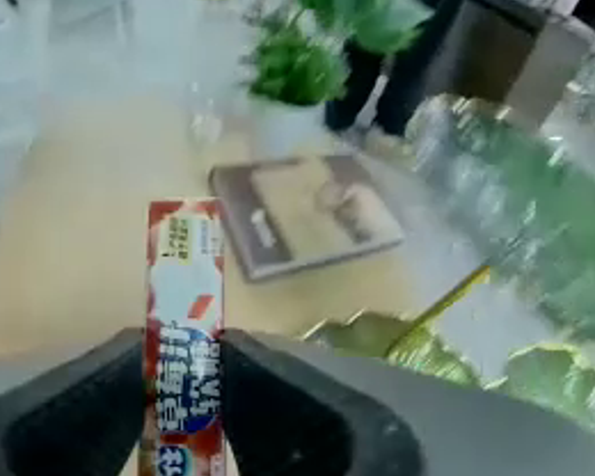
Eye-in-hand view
the tabletop seen at 60,234 depth from viewpoint ... 34.2 cm.
camera depth of the spot at 486,60 ... 130.2 cm.
distance from the spot at 486,60 to the tabletop seen at 60,234 ... 159.3 cm.
distance from the spot at 35,26 to the spot at 115,211 ... 213.8 cm.
additional distance the spot at 40,30 beyond the spot at 37,266 ... 112.2 cm.
